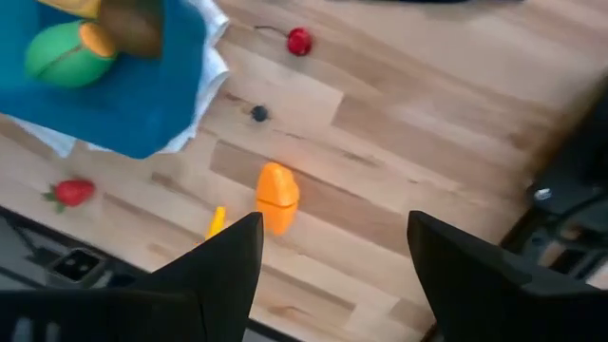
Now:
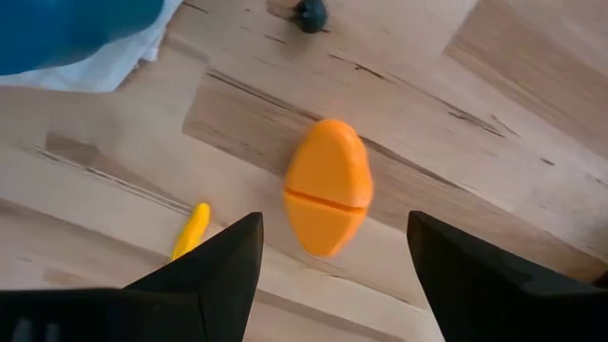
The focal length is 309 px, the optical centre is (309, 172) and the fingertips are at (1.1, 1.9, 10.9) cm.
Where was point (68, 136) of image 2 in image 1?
[161, 173]
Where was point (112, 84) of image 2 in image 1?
[178, 148]
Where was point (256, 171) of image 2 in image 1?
[244, 188]
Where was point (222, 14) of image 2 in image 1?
[222, 115]
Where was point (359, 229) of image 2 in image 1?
[296, 219]
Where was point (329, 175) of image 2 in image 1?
[270, 189]
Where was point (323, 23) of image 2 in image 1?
[265, 116]
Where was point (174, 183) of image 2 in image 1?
[207, 195]
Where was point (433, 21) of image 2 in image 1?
[322, 109]
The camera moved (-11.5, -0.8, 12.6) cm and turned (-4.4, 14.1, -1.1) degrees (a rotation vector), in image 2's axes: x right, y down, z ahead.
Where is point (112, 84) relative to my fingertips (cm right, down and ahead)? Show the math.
Same point in image 1: (178, 148)
Lens distortion: small
Corrected for the turn = (178, 148) rotated by (4.4, -14.1, 1.1) degrees = (74, 114)
Shift in x = 74 - 112 = -38 px
Pixels from centre = 74 - 309 = -235 px
Depth = (focal length × move right - pixels from centre × move ahead) / shift = (309 × (-11.5) - (-235) × 12.6) / (-38) = (-3553.5 - (-2961)) / (-38) = -592.5 / (-38) = 15.6 cm
Right of the camera = (x - centre x) × depth / focal length = (112 - 309) × 15.6 / 309 = -9.9 cm
Down from the camera = (y - centre y) × depth / focal length = (84 - 172) × 15.6 / 309 = -4.4 cm
Offset = (right, down, depth) - fingertips = (-9.9, -4.4, 15.6) - (1.1, 1.9, 10.9) = (-11.0, -6.3, 4.7) cm
Between the fingers? no
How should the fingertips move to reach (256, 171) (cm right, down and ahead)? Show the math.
Same point in image 1: (244, 188)
Lens distortion: small
Corrected for the turn = (244, 188) rotated by (4.4, -14.1, 1.1) degrees = (158, 162)
Shift in x = 158 - 256 = -98 px
Pixels from centre = 158 - 309 = -151 px
Depth = (focal length × move right - pixels from centre × move ahead) / shift = (309 × (-11.5) - (-151) × 12.6) / (-98) = (-3553.5 - (-1902.6)) / (-98) = -1650.9 / (-98) = 16.8 cm
Right of the camera = (x - centre x) × depth / focal length = (256 - 309) × 16.8 / 309 = -2.9 cm
Down from the camera = (y - centre y) × depth / focal length = (171 - 172) × 16.8 / 309 = -0.1 cm
Offset = (right, down, depth) - fingertips = (-2.9, -0.1, 16.8) - (1.1, 1.9, 10.9) = (-4.0, -2.0, 5.9) cm
Between the fingers? no
